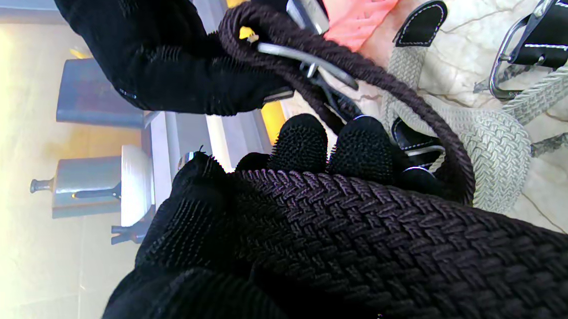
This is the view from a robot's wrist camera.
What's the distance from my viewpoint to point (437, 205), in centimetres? 8.4
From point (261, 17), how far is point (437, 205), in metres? 0.081
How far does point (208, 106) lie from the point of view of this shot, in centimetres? 10.6
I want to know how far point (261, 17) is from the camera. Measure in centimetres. 9.2
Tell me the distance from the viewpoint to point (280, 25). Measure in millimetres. 93
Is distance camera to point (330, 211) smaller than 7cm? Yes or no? No.
